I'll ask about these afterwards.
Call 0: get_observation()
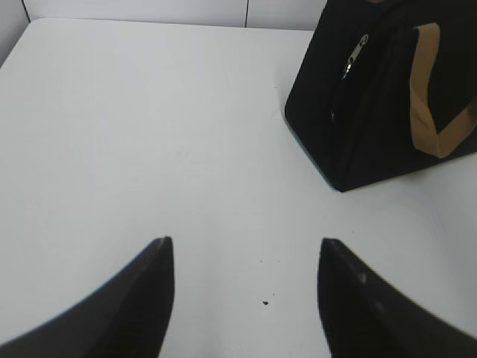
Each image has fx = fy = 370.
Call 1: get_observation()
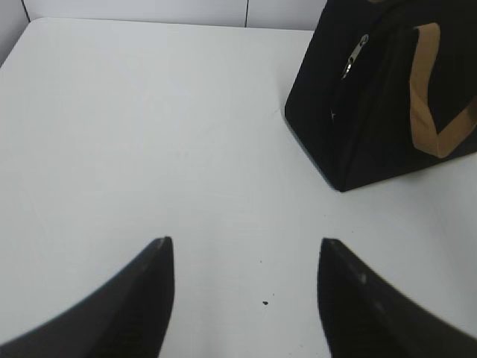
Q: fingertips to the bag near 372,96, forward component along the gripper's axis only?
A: 25.5cm.
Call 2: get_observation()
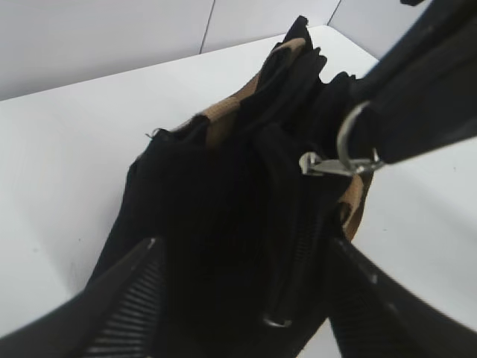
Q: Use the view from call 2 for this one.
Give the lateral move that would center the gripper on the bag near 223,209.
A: Left by 1.1cm.
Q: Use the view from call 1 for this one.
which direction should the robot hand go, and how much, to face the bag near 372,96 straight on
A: Right by 12.5cm / up by 0.9cm.
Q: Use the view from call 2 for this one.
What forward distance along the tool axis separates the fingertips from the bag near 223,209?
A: 6.5cm.
